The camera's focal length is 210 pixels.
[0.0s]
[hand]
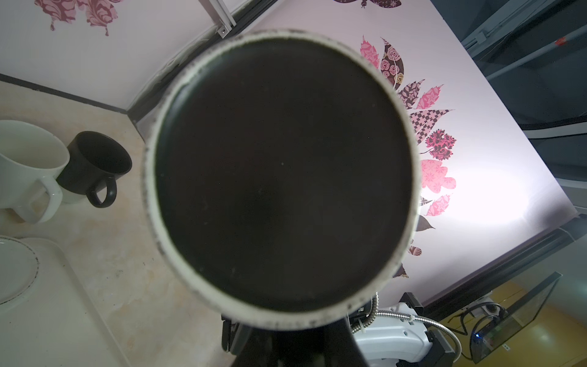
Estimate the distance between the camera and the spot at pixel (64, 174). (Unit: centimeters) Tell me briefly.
About 33.5 centimetres from the camera.
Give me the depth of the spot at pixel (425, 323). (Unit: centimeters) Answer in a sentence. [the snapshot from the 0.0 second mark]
I'd estimate 31.9 centimetres.
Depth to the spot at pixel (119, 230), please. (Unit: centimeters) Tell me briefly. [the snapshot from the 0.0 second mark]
About 41.8 centimetres.
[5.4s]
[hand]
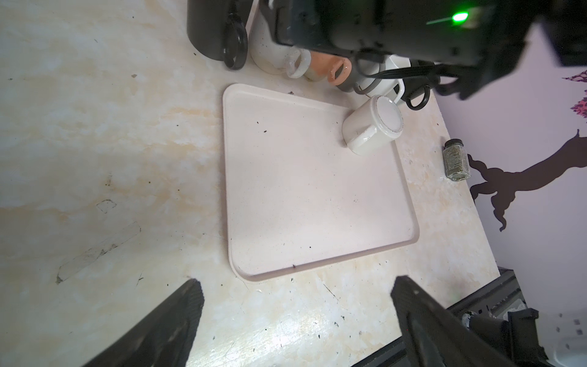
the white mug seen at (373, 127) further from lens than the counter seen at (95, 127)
Yes.
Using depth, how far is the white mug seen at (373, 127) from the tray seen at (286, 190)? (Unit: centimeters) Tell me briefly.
About 18.0 centimetres, straight-line.
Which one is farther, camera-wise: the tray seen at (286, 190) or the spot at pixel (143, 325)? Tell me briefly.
Farther: the tray seen at (286, 190)
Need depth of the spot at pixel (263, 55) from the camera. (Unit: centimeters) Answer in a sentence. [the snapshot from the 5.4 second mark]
The depth is 33.6 centimetres.
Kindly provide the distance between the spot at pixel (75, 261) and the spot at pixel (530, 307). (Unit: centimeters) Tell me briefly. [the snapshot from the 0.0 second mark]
Just about 90.1 centimetres.
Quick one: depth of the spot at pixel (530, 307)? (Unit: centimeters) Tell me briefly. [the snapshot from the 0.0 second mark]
Close to 45.9 centimetres.
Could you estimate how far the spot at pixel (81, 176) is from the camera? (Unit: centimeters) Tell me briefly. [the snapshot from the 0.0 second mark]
About 33.9 centimetres from the camera.
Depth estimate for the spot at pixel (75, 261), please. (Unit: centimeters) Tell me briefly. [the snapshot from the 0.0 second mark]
33.0 centimetres or so.
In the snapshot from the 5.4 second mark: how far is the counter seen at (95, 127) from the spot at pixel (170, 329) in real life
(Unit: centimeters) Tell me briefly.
Best guess: 25.7 centimetres.
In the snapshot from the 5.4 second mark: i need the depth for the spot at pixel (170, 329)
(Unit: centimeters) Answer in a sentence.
The spot at pixel (170, 329) sits about 7.2 centimetres away.
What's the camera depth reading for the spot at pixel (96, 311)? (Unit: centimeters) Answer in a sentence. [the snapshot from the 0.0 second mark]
It's about 30.9 centimetres away.
